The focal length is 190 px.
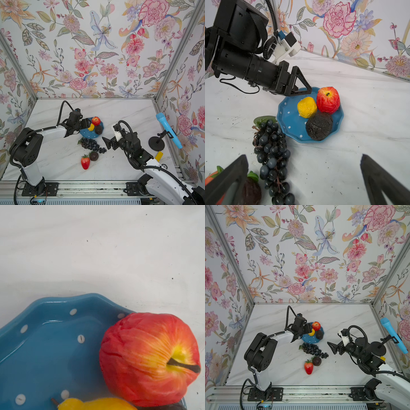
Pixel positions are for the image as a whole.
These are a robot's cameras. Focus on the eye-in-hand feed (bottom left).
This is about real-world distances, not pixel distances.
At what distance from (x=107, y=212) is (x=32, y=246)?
11.1cm

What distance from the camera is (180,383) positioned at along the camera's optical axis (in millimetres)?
120

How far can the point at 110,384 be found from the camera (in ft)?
0.462

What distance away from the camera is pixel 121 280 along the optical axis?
0.224 m

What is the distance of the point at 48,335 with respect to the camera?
0.496 ft

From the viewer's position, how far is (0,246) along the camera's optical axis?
0.538 ft

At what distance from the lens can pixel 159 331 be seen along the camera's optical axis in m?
0.122

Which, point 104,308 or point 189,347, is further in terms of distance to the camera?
point 104,308

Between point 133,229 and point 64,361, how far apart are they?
0.188 meters

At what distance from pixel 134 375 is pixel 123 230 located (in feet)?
0.603

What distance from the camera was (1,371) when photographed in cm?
12.6

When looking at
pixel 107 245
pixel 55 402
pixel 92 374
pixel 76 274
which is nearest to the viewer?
pixel 55 402

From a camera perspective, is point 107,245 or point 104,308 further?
point 107,245

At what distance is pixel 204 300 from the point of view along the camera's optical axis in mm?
301

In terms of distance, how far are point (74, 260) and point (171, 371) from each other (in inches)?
5.32

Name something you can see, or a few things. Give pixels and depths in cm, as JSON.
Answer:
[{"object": "blue polka-dot fruit bowl", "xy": [2, 368], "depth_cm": 12.8}, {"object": "red-yellow apple", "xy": [145, 359], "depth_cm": 11.5}]

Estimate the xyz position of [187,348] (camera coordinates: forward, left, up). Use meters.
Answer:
(0.131, -0.057, -0.026)

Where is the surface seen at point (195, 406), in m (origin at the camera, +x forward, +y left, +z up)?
(0.228, -0.112, -0.112)
